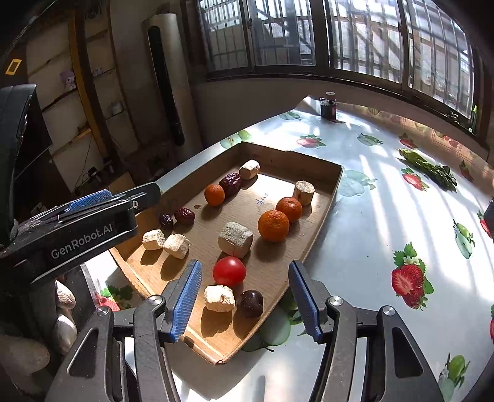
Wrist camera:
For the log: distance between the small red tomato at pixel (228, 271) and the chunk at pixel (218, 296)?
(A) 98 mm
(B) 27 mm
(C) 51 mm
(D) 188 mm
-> (B) 27 mm
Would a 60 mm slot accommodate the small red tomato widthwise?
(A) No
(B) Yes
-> (B) Yes
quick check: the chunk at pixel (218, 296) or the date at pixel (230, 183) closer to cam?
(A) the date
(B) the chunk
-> (B) the chunk
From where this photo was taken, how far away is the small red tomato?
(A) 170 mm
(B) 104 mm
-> (A) 170 mm
